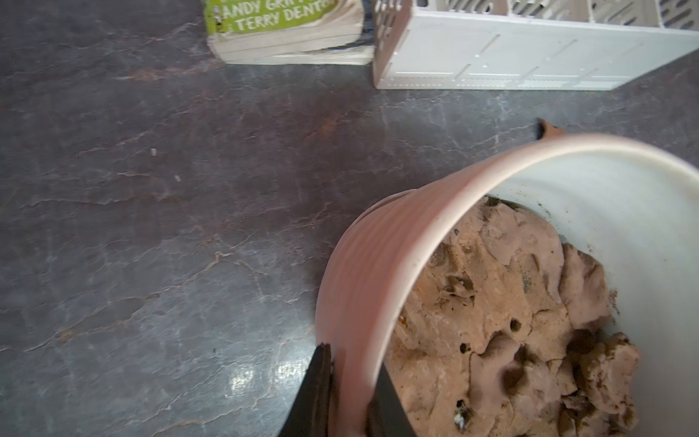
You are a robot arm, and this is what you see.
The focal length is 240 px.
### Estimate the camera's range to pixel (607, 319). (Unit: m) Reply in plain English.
Relative to the camera, pixel (607, 319) sits at a depth of 0.160 metres.

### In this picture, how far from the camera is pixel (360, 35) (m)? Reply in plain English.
The distance from the camera to pixel (360, 35) is 0.241 metres.

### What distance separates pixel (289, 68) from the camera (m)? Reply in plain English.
From the viewpoint of this photo, pixel (289, 68) is 0.244 metres away.

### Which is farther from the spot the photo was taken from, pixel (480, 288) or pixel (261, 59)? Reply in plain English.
Checking pixel (480, 288) against pixel (261, 59), the farther from the camera turns out to be pixel (261, 59).

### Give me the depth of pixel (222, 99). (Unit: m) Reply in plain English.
The distance between the lens and pixel (222, 99) is 0.230 metres.

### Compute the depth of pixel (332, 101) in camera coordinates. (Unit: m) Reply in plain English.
The camera is separated from pixel (332, 101) by 0.250 metres.

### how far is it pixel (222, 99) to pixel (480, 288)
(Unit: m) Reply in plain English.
The distance from pixel (222, 99) to pixel (480, 288) is 0.257 metres.

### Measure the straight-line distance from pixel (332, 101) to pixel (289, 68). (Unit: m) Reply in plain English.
The segment joining pixel (332, 101) and pixel (289, 68) has a length of 0.051 metres.

